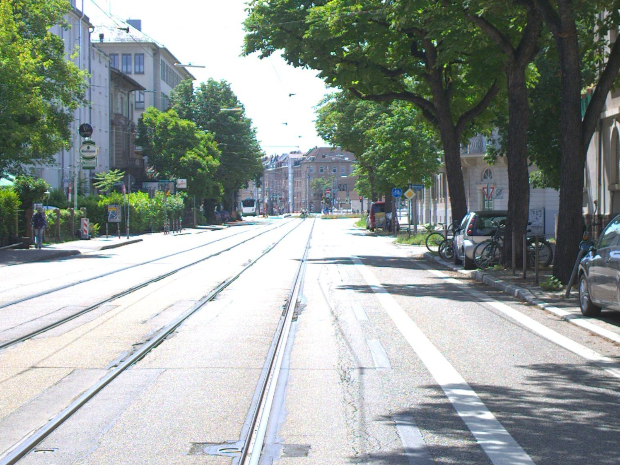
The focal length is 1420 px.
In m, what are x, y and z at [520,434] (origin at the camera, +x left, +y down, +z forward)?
(-1.44, 1.36, 9.65)

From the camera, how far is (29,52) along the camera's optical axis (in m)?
45.8

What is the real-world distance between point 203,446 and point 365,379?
354cm

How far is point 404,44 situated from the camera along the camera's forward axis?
4759 centimetres

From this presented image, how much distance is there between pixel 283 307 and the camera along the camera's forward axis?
20734 mm

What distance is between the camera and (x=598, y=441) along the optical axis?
9453 millimetres

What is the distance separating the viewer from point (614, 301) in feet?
63.1

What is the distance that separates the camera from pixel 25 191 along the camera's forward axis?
5341cm

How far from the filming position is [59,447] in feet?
29.5

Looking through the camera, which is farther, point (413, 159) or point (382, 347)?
point (413, 159)

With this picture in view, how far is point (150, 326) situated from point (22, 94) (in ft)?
102

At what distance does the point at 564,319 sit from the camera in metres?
19.2

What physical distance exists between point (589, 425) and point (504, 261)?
904 inches

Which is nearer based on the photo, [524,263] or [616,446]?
[616,446]

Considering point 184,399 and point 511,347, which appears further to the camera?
point 511,347

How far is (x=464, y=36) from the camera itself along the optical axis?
38658 mm

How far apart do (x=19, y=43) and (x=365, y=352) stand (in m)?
34.7

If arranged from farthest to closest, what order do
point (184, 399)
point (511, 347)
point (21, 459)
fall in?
point (511, 347), point (184, 399), point (21, 459)

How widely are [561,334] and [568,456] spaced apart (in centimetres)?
836

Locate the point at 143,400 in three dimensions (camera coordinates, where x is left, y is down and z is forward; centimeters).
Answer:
(130, 131, 1111)

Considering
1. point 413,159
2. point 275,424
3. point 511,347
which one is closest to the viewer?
point 275,424

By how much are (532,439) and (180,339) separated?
286 inches

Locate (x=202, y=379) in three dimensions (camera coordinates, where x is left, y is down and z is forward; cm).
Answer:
(94, 127, 1238)
